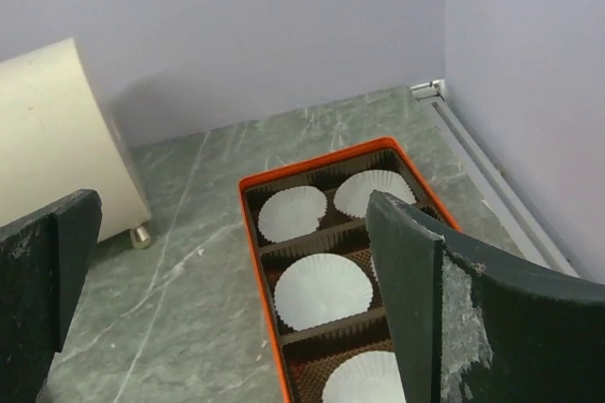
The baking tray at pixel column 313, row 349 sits 0.318 m from the gripper's fingertips.
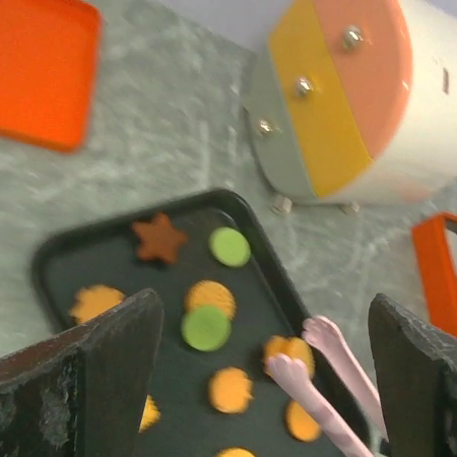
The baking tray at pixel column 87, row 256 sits 0.308 m from the gripper's fingertips.
